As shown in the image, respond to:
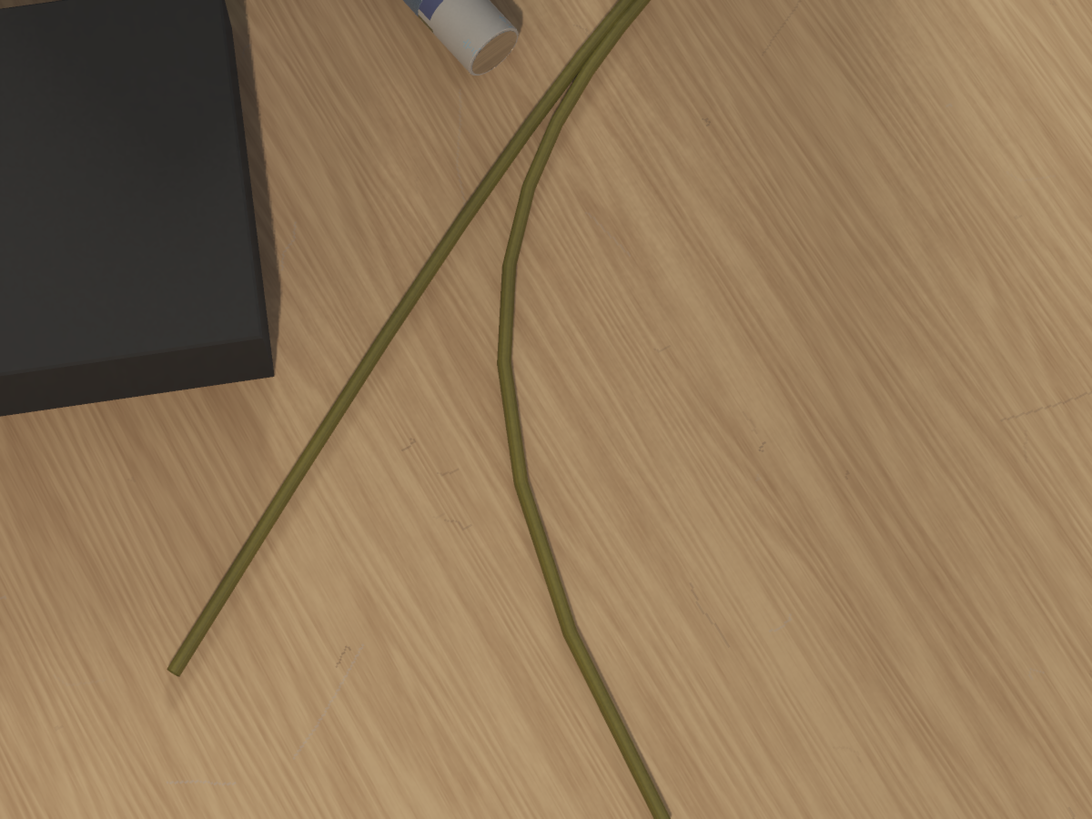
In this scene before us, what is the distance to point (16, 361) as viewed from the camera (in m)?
0.741

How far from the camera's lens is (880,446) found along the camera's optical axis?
764 mm

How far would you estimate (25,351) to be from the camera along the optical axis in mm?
742

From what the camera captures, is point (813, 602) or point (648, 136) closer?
point (813, 602)

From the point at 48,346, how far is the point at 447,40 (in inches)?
6.57

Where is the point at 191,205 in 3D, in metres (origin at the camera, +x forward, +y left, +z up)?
(0.759, 0.110, 0.063)

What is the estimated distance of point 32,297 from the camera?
74.9 centimetres

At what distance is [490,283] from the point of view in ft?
2.576

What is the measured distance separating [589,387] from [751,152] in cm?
9.8

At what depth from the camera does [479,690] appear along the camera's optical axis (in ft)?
2.420

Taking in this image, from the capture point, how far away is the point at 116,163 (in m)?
0.765

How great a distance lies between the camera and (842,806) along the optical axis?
724 mm

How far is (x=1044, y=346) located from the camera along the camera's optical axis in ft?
2.544

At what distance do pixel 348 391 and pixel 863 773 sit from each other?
0.197m

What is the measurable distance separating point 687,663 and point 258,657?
0.130 m

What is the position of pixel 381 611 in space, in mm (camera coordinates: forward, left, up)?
(747, 50, -61)

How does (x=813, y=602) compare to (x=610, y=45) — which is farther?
(x=610, y=45)

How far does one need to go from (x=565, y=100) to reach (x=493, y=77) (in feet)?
0.087

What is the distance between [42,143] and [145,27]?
5.1cm

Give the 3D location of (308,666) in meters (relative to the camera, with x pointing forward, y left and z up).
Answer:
(0.741, 0.072, -0.078)
